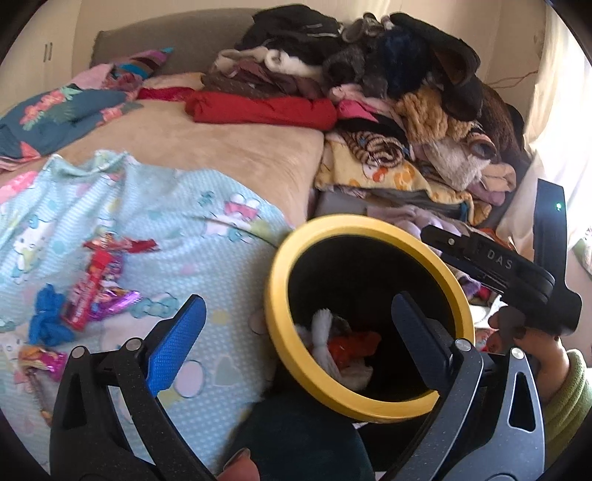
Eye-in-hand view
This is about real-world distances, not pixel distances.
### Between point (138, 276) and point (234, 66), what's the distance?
80.1 cm

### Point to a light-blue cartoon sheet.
(178, 207)

